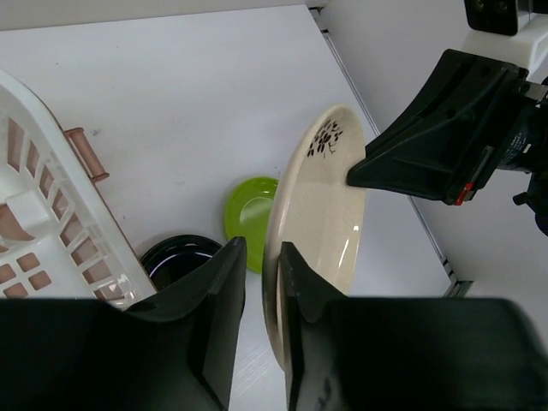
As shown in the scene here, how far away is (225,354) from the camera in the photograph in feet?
0.292

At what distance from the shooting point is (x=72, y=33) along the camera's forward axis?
43.0 cm

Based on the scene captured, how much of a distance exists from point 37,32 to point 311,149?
1.386 ft

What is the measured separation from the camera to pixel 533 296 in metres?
0.710

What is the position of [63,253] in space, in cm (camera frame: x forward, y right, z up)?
(34.7, -21.9, -4.6)

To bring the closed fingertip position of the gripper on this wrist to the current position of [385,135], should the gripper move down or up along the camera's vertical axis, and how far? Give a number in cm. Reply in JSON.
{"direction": "up", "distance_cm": 6.9}

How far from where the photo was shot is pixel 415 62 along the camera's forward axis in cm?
67.9

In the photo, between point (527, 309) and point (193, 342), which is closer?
point (193, 342)

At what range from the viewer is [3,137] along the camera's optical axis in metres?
0.287

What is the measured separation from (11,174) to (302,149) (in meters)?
0.337

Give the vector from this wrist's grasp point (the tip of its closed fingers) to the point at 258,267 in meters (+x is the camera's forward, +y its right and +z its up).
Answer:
(0.336, -0.017, -0.068)

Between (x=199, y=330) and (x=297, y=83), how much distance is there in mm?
637

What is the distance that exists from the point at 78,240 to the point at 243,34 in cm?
46.9

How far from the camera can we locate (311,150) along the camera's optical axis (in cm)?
18.8

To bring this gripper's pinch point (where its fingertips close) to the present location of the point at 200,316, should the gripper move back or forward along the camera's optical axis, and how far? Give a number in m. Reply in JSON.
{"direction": "back", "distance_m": 0.083}

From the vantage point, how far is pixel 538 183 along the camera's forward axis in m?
0.284

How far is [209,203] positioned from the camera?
1.563 ft

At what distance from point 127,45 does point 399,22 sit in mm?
523

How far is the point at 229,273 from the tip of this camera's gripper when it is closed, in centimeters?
4.9

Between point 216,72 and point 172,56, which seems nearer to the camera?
point 172,56

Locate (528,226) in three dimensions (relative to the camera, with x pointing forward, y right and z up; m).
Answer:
(0.659, 0.505, -0.035)

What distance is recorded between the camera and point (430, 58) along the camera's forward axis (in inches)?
25.98

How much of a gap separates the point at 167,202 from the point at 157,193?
0.018 metres

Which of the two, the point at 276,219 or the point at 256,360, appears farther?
the point at 256,360

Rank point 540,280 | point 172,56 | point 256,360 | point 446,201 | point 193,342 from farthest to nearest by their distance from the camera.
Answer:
point 540,280
point 172,56
point 256,360
point 446,201
point 193,342

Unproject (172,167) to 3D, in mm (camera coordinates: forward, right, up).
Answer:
(460, -139, 56)

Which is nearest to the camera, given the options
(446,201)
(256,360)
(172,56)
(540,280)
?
(446,201)
